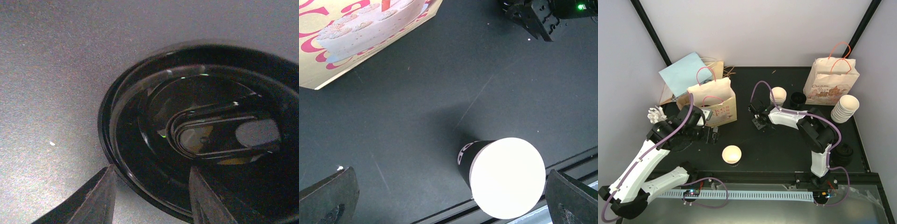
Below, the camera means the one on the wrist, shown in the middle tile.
Along the camera's viewing axis, the upright cup @ (508, 177) is 22.3 centimetres out.
As the crow flies, the point at (402, 207) to the upright cup @ (508, 177) is 16.9 centimetres.
The range from the camera to the point at (572, 116) is 37.4 centimetres.
The vector from the point at (448, 58) to the point at (527, 77) has a length of 14.2 centimetres.
